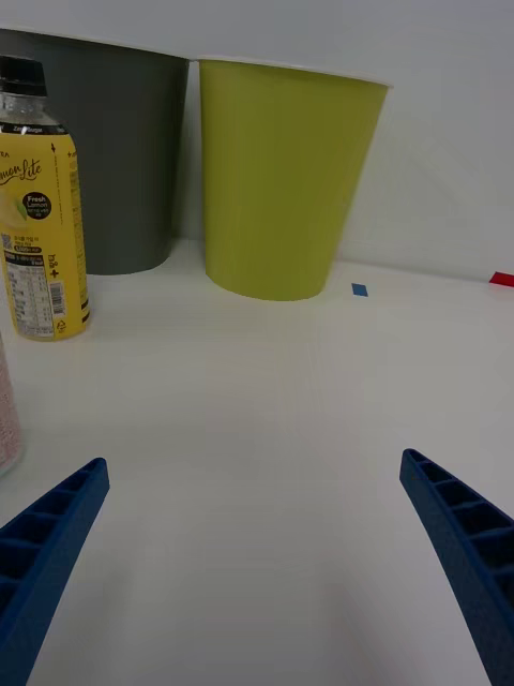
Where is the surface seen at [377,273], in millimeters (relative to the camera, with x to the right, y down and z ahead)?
(178, -102, 613)

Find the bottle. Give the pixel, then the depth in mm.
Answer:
(38,204), 302 mm

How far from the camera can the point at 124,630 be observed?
18.5 cm

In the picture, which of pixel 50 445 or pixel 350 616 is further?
pixel 50 445

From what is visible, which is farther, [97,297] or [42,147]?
[97,297]

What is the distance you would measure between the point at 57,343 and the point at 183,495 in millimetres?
196

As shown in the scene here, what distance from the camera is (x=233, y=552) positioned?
0.222 meters

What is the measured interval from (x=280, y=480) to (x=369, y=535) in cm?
6.2

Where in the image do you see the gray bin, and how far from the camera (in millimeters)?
(123, 161), 432 millimeters

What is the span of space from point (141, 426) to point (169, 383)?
0.053 meters

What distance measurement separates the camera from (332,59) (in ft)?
1.668

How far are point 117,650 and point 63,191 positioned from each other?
0.949 feet

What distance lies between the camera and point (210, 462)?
273mm

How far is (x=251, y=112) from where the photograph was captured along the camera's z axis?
381mm

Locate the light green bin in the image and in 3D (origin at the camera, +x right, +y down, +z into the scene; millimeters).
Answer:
(284,176), at (28, -164, 410)

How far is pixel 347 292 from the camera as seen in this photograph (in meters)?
0.540

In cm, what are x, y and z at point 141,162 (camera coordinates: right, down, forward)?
(-12.1, -19.3, 44.3)

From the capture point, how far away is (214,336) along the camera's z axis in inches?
16.07

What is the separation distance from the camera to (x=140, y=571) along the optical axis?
20.7cm
